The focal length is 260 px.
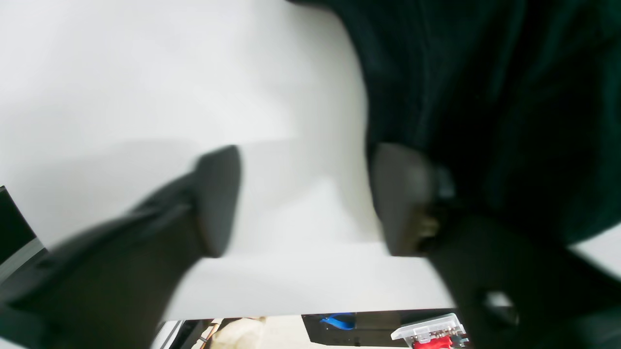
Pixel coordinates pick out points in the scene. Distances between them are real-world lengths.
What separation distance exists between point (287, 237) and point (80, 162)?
6.42 inches

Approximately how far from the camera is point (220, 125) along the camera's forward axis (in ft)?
0.51

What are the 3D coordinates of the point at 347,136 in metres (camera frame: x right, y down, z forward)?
(0.017, -0.021, 0.140)

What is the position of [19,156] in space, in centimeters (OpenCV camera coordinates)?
(-23.2, -1.6, 20.1)

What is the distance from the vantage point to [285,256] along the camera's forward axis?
18.9 centimetres

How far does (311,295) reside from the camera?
7.92 inches

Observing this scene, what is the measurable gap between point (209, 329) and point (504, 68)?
696 millimetres

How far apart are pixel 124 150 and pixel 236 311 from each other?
0.16m

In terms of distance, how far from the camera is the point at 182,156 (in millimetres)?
170

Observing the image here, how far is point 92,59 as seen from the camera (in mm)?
153

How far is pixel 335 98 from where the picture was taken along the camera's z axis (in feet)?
0.43

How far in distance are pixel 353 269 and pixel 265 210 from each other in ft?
0.24

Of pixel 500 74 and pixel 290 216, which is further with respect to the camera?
pixel 290 216

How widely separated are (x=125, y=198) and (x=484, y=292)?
0.23 meters

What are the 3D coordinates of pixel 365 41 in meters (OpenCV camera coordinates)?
(0.020, -0.054, 0.106)

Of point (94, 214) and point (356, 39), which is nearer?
point (356, 39)

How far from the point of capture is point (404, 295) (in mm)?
181

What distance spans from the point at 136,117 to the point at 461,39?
0.18 m

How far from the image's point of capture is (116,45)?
0.478 feet

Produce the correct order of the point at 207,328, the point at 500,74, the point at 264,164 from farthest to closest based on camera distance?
the point at 207,328 → the point at 264,164 → the point at 500,74

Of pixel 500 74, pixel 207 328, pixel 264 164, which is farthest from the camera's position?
pixel 207 328

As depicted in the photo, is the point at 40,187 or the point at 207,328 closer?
the point at 40,187

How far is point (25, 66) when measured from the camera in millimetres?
165
